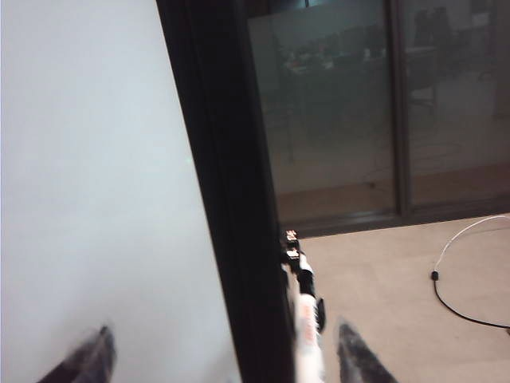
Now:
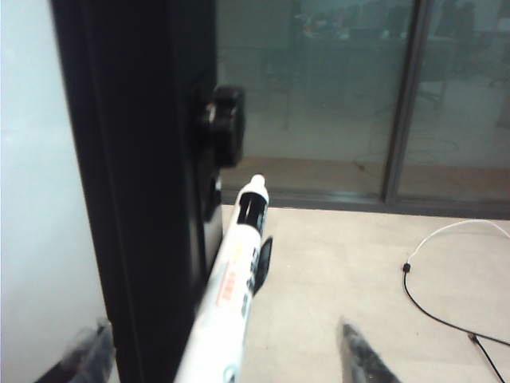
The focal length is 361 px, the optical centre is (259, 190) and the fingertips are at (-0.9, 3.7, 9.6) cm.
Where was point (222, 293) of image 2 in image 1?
[306, 337]
